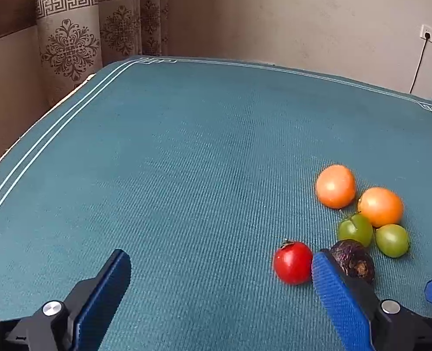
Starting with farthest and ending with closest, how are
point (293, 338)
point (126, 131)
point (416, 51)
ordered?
1. point (416, 51)
2. point (126, 131)
3. point (293, 338)

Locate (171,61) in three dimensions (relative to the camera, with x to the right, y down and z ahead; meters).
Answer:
(-0.092, -0.236, 0.514)

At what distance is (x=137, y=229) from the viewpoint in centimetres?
20.0

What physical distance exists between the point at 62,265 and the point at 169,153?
152 millimetres

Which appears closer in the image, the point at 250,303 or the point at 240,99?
the point at 250,303

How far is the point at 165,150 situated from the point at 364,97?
0.40 metres

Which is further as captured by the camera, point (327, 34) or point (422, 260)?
point (327, 34)

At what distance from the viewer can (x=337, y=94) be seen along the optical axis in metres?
0.44

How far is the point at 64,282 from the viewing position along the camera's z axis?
0.518ft

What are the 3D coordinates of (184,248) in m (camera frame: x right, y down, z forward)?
(-0.023, 0.053, 0.190)

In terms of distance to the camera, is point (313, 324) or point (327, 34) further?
point (327, 34)

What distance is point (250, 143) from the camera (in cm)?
29.4

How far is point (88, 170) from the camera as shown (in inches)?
9.67

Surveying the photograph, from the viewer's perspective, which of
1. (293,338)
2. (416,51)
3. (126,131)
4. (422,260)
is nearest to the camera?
(293,338)

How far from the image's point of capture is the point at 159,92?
0.38 m

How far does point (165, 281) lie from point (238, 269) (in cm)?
5.2

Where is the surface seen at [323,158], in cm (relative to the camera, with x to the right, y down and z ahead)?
(12.1, -2.0, 28.6)

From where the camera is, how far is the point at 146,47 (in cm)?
99.3

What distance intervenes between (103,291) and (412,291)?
0.725ft

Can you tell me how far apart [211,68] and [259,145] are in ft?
0.82

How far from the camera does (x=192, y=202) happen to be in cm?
22.4

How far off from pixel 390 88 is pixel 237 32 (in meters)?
0.99

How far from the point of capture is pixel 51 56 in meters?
0.49
